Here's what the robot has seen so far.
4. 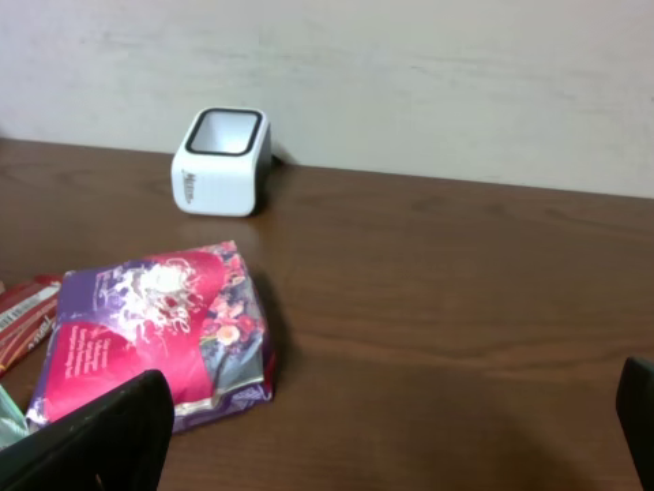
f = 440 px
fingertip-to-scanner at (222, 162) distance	0.42 meters
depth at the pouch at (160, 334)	0.25 meters
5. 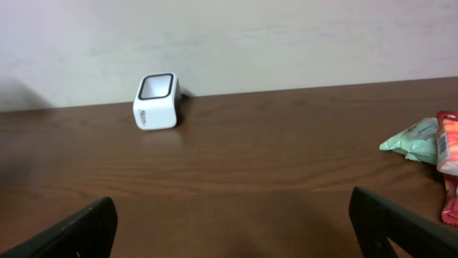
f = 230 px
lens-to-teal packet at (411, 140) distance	0.33 meters
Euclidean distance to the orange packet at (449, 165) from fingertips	0.30 meters
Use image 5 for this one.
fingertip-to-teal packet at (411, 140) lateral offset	0.27 meters to the right
